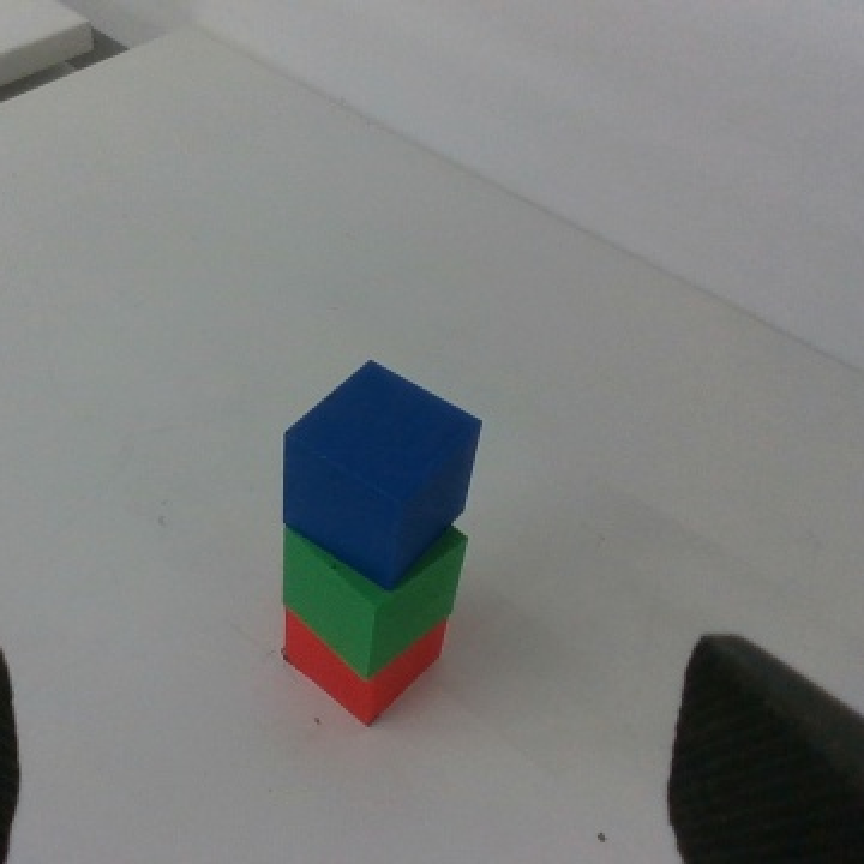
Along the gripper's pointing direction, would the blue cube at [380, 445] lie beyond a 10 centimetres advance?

Yep

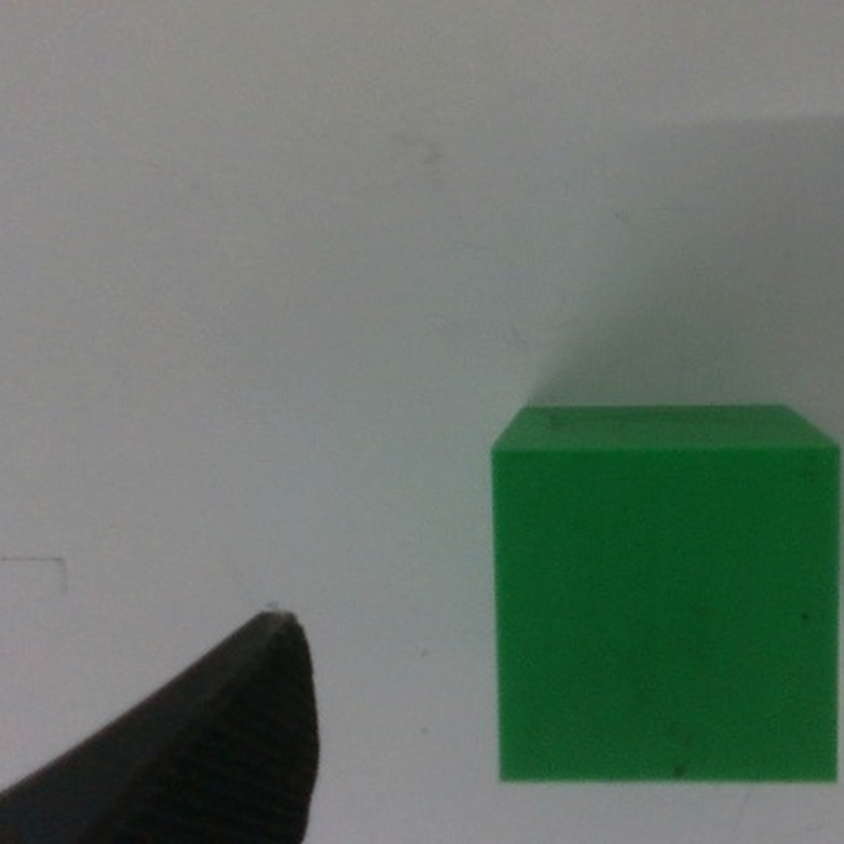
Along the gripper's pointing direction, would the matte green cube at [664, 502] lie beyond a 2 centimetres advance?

Yep

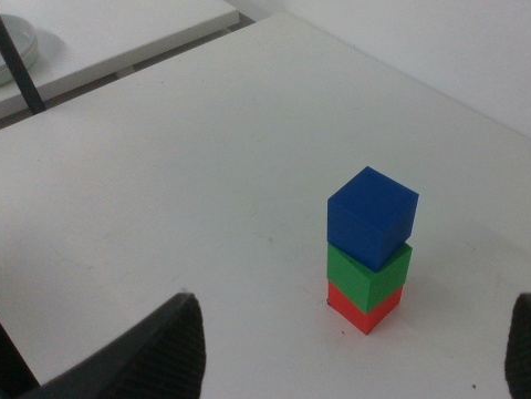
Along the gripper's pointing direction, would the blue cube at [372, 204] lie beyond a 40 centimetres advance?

Nope

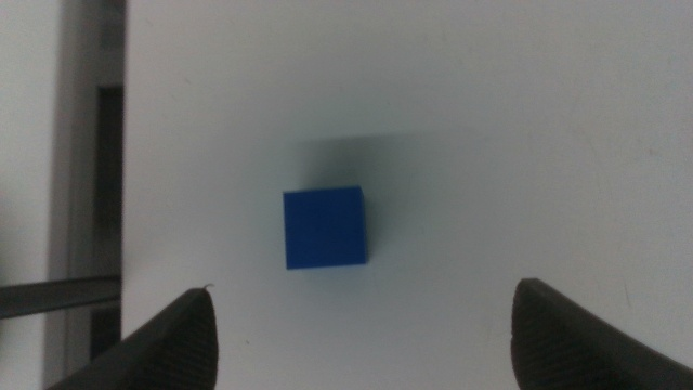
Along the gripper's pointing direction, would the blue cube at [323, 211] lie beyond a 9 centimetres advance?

Yep

